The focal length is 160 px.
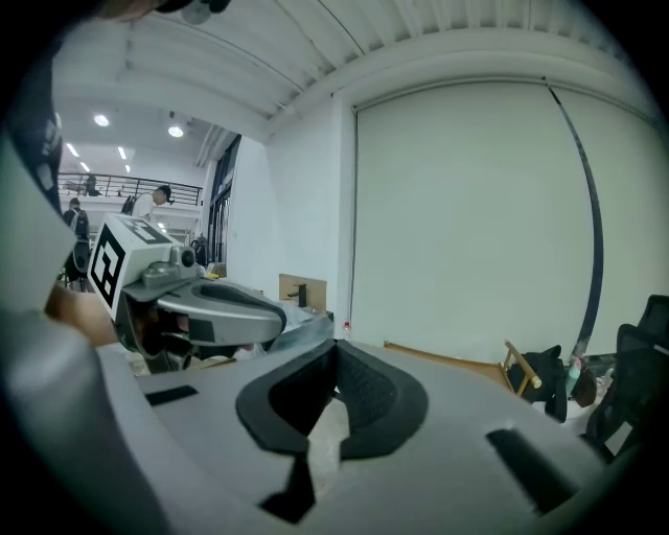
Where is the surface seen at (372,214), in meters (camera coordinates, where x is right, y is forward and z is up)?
(0.252, 1.090, 0.344)

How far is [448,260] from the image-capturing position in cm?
83.0

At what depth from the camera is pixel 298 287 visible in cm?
109.4

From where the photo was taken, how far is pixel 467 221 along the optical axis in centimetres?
75.9

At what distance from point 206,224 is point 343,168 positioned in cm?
579.4

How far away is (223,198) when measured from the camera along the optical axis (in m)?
3.624

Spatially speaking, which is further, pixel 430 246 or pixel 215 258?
pixel 215 258

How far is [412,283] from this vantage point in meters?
0.950

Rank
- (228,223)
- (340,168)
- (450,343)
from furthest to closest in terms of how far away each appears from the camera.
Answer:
1. (228,223)
2. (340,168)
3. (450,343)

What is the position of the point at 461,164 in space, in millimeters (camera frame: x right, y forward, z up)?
(779, 742, 617)

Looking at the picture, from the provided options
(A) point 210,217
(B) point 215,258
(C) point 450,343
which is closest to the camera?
(C) point 450,343

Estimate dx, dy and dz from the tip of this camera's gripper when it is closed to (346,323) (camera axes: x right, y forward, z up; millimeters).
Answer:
(73, 993, -390)

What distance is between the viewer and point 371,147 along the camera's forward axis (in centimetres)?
107.5

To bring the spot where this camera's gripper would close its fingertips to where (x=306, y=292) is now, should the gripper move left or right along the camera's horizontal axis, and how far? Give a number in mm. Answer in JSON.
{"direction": "left", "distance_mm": 228}

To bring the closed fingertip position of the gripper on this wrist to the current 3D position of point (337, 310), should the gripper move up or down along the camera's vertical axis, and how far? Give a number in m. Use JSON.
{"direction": "down", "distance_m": 0.277}

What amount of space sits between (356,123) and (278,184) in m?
0.962

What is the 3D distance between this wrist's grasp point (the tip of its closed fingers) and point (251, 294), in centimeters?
9.2

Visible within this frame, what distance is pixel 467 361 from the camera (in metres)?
0.596

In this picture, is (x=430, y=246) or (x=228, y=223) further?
(x=228, y=223)

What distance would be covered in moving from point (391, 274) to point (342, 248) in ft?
1.237

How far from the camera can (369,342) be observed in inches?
43.29

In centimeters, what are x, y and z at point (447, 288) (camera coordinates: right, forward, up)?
(66.6, 83.2, -16.0)

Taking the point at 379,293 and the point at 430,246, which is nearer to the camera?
the point at 430,246

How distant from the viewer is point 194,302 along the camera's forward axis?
0.094 metres

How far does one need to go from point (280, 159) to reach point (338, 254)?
1317 millimetres

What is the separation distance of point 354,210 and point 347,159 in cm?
40.9

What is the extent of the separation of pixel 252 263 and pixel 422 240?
1.788 meters
